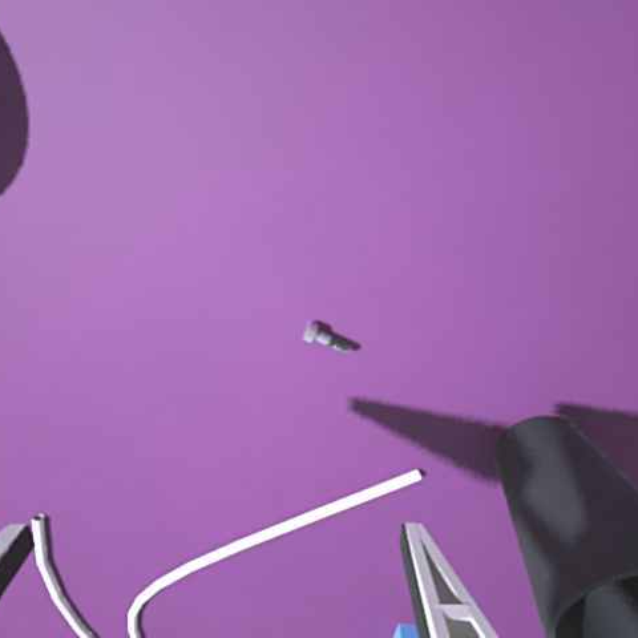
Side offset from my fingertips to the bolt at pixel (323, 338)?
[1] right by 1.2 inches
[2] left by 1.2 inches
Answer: 1
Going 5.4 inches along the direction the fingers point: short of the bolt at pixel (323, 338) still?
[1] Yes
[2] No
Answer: 2
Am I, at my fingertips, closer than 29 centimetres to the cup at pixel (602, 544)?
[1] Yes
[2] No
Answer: 1
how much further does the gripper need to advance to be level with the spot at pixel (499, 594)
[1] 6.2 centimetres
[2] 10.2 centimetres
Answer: 2
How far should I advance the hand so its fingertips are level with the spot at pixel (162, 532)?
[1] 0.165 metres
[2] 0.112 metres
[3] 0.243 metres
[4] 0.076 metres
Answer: 2
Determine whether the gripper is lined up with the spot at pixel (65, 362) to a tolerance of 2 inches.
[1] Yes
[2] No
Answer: 2
